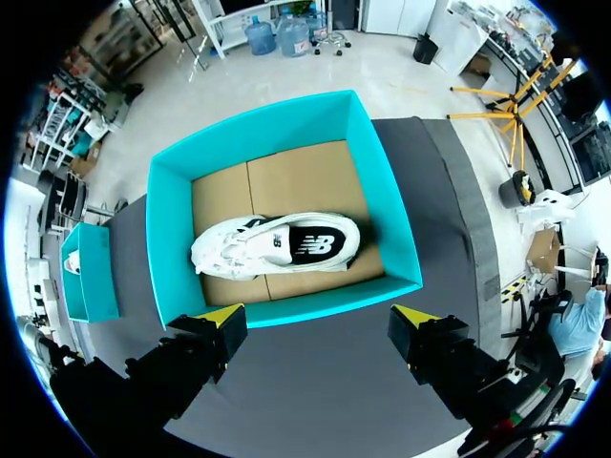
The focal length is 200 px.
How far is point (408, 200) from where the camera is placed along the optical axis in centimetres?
36.4

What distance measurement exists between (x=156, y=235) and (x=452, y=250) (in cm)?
55.2

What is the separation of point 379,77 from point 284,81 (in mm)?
829

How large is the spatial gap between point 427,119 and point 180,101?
2269mm

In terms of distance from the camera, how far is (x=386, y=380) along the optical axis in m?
0.320

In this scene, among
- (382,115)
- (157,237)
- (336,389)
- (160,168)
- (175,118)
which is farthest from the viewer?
(175,118)

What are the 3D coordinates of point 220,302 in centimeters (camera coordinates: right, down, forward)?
(-19.5, 13.4, 34.7)

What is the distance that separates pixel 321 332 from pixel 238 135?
377 mm

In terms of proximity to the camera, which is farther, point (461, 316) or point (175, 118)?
point (175, 118)

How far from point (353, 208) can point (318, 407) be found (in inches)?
16.98

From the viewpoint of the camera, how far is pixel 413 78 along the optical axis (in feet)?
4.289

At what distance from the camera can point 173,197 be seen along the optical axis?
30.8 centimetres

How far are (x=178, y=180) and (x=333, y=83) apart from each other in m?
1.560

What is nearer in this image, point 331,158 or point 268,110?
point 268,110

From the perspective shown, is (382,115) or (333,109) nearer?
(333,109)

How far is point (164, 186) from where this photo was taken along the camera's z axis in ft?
0.928

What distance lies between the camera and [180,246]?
12.29 inches

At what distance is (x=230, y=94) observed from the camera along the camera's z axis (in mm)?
1334

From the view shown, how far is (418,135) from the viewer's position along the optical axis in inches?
15.03

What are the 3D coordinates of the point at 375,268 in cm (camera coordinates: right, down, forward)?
(10.1, 6.0, 34.4)

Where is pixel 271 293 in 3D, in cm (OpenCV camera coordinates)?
(-8.5, 10.6, 34.6)

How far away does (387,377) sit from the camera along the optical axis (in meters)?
0.321

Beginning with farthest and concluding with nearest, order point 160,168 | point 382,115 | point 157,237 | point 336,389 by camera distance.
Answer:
point 382,115, point 336,389, point 160,168, point 157,237
